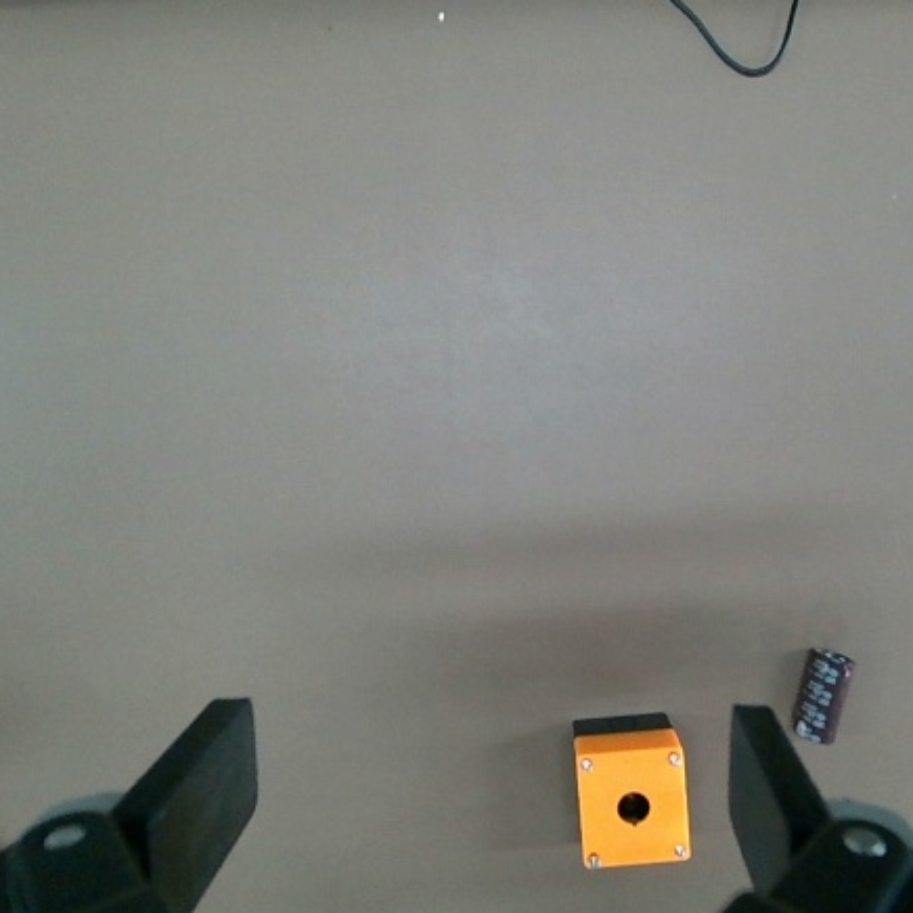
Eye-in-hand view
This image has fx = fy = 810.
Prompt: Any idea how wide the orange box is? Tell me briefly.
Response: The orange box is approximately 73 millimeters in width.

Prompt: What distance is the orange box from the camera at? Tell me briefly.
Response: The estimated depth of the orange box from the camera is 541 millimeters.

